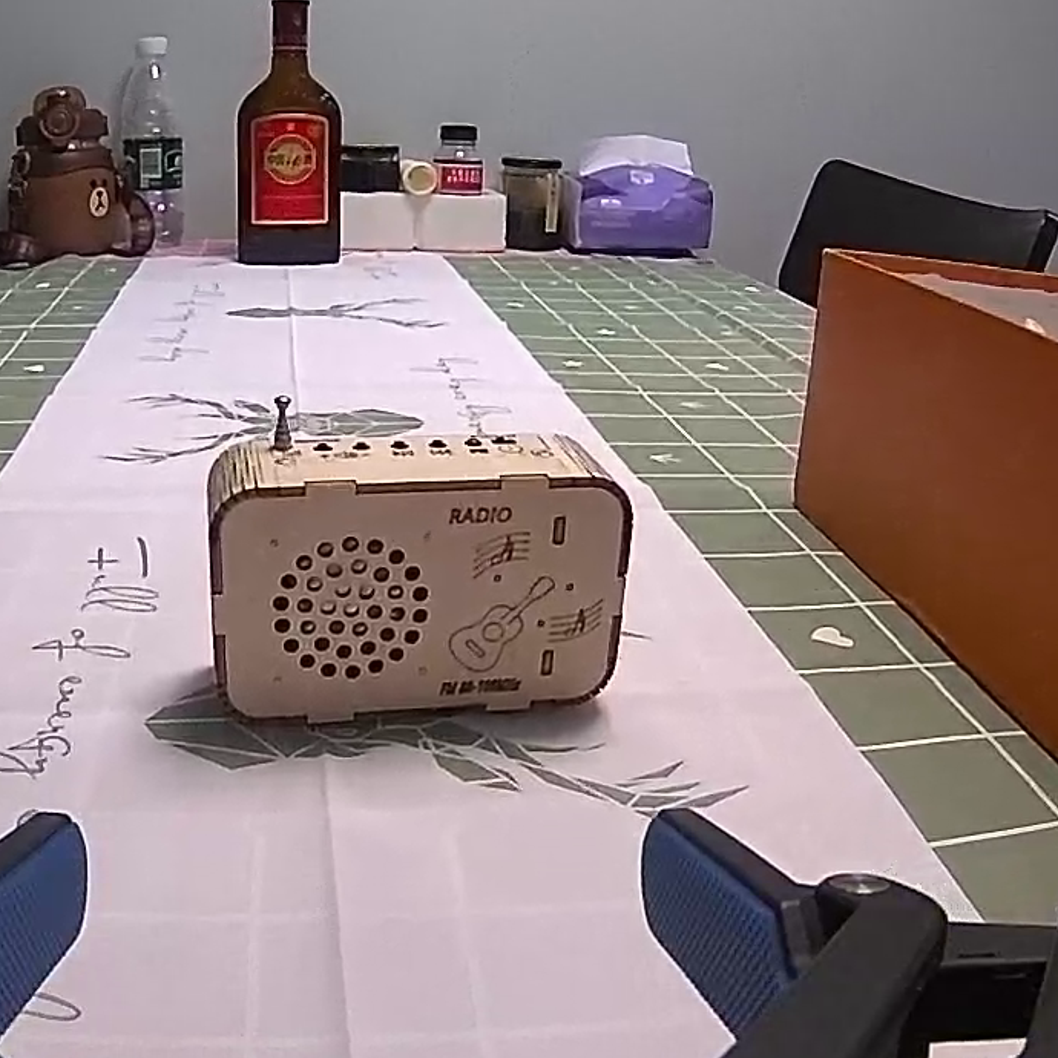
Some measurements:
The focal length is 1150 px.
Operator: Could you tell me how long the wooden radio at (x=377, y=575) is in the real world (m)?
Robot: 0.11 m
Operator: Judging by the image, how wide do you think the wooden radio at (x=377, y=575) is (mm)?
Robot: 77 mm
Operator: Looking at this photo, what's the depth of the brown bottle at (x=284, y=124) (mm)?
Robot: 1000 mm
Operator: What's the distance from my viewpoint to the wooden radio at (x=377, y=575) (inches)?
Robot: 12 in
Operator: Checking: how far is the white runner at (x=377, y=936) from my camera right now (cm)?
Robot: 25 cm
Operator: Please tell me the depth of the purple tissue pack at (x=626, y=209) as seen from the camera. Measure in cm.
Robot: 113 cm
